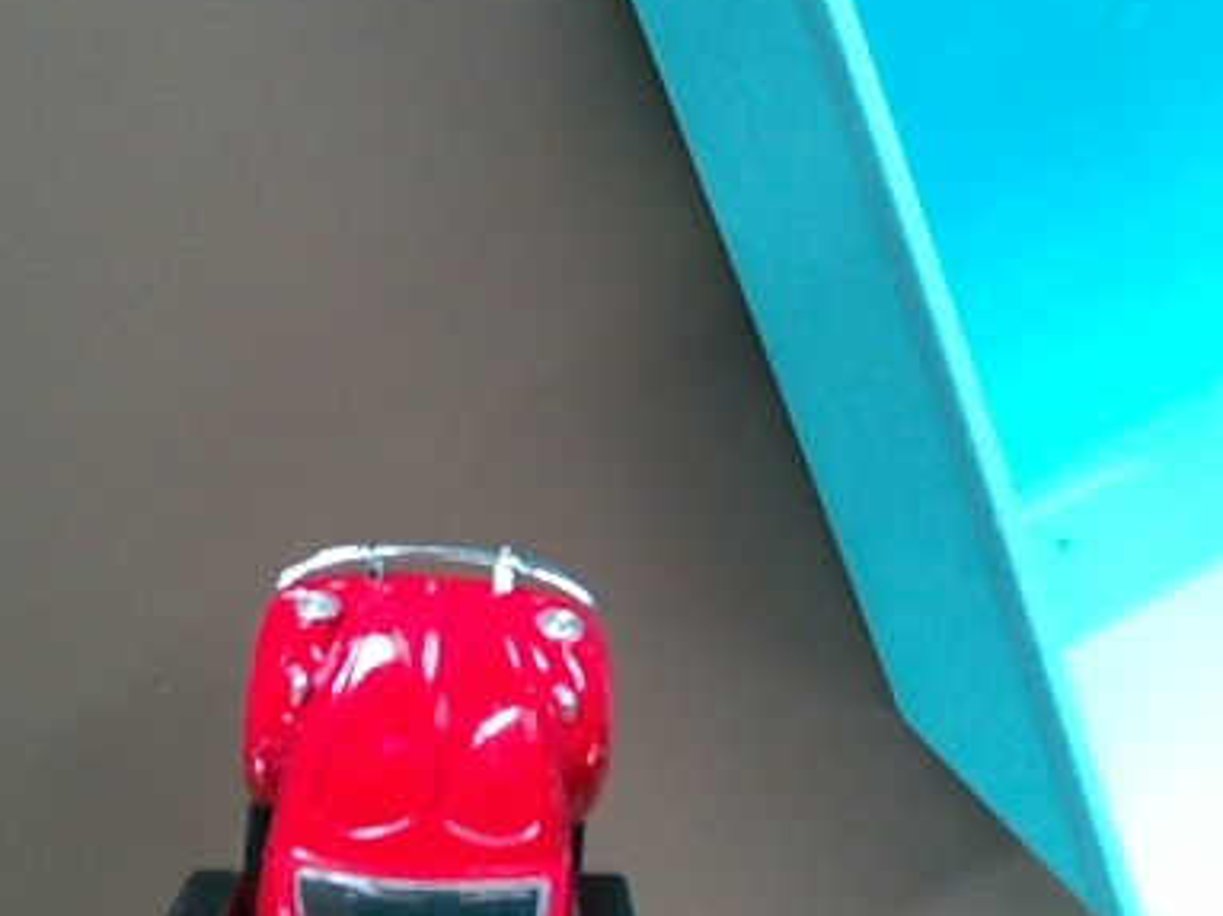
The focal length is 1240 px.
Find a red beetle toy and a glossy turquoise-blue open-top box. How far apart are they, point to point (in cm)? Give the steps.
Red beetle toy: at (426, 726), depth ≈ 14.4 cm
Glossy turquoise-blue open-top box: at (1036, 225), depth ≈ 28.7 cm
Offset across the image ≈ 16.2 cm
Depth offset = 28.7 - 14.4 = 14.3 cm
Distance = sqrt(offset across the image^2 + depth offset^2) = sqrt(16.2^2 + 14.3^2) = 21.6 cm
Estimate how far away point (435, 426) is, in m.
0.266
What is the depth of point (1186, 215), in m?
0.296
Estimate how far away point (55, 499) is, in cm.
25.1
